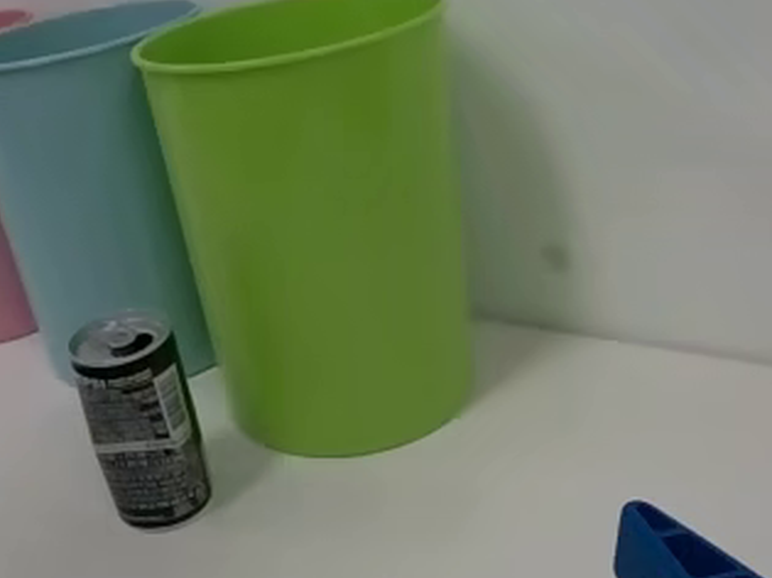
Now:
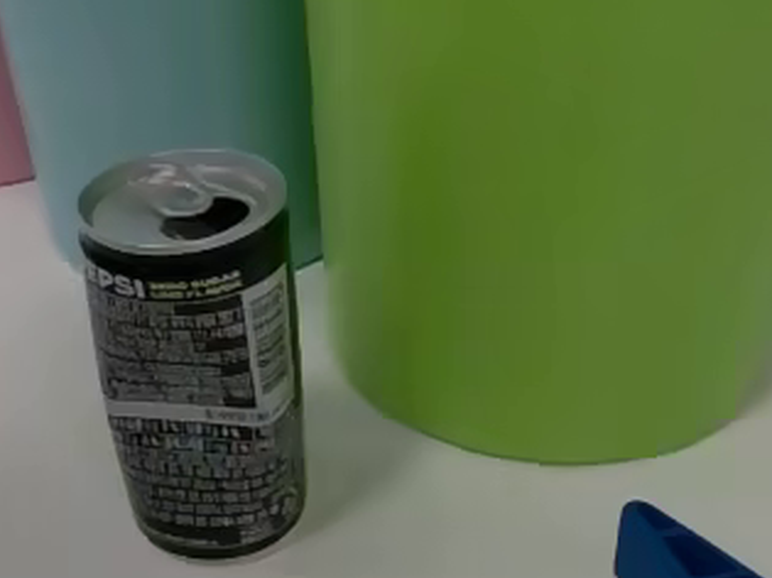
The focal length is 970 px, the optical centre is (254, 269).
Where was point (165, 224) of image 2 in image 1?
[113, 351]
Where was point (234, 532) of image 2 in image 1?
[170, 510]
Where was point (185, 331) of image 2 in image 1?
[128, 402]
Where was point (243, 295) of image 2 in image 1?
[154, 380]
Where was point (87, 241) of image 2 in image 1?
[75, 364]
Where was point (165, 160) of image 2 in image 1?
[110, 318]
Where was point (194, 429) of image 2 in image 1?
[141, 455]
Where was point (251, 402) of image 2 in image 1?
[167, 435]
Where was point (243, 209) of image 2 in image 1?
[150, 337]
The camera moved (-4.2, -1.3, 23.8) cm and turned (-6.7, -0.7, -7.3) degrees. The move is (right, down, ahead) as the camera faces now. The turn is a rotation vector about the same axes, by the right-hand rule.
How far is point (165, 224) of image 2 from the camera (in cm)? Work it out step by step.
In image 1: (113, 351)
Lens distortion: small
Corrected for the turn = (113, 351) rotated by (6.7, 0.7, 7.3) degrees = (123, 220)
Disparity in x = 123 − 165 = -42 px
Pixels from centre = 123 − 254 = -131 px
Depth = (focal length × move right − pixels from centre × move ahead) / disparity = (970 × (-4.2) − (-131) × 23.8) / (-42) = (-4074 − (-3117.8)) / (-42) = -956.2 / (-42) = 22.8 cm
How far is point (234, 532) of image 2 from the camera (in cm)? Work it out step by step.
In image 1: (170, 510)
Lens distortion: small
Corrected for the turn = (170, 510) rotated by (6.7, 0.7, 7.3) degrees = (161, 381)
Disparity in y = 381 − 532 = -151 px
Pixels from centre = 381 − 269 = 112 px
Depth = (focal length × move down − pixels from centre × move ahead) / disparity = (970 × (-1.3) − 112 × 23.8) / (-151) = (-1261 − 2665.6) / (-151) = -3926.6 / (-151) = 26.0 cm
